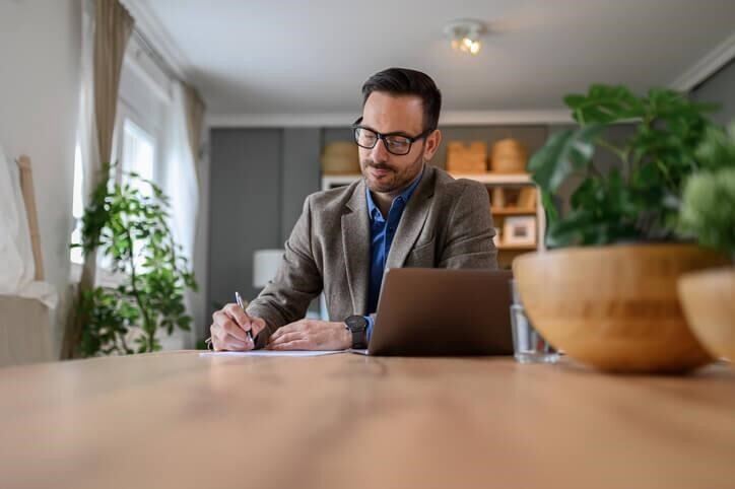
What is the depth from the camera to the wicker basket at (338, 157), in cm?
628.5
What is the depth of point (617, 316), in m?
0.576
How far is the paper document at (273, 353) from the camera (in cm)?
118.9
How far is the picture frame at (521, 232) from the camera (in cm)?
600.0
